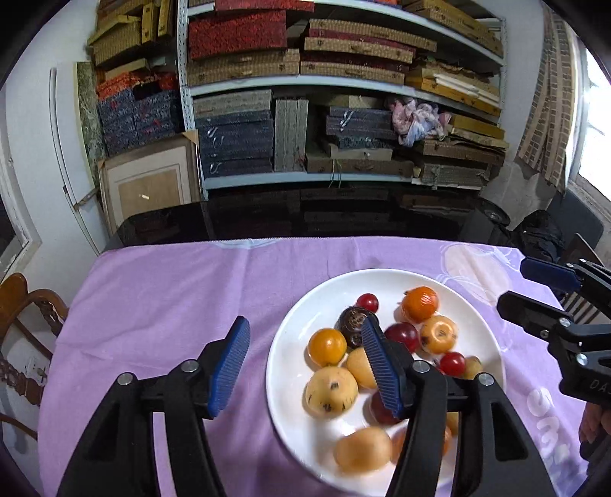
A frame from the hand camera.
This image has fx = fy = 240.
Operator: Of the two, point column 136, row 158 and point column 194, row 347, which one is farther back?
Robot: Point column 136, row 158.
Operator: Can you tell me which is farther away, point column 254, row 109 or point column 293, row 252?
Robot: Point column 254, row 109.
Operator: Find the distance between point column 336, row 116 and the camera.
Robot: 1.023 m.
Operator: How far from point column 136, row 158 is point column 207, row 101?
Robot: 0.475 m.
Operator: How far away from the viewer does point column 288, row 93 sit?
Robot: 1.012 m.
